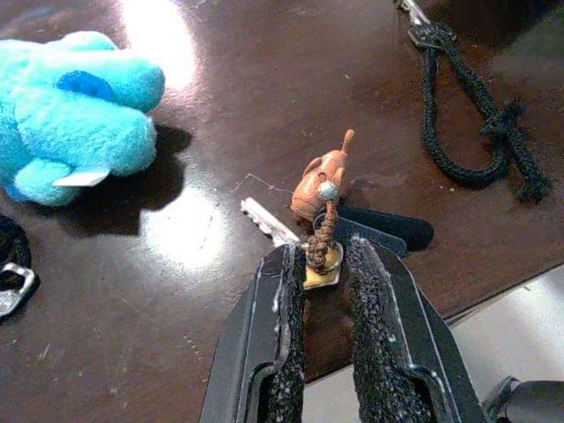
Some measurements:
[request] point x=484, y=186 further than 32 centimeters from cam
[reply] no
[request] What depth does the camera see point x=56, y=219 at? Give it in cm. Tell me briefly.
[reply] 16.0 centimeters or so.
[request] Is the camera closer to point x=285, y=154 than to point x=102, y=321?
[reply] no
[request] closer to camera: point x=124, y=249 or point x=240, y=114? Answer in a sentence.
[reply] Point x=124, y=249 is nearer the lens.
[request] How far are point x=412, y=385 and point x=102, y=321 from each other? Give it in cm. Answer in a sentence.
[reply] I get 11.7 centimeters.
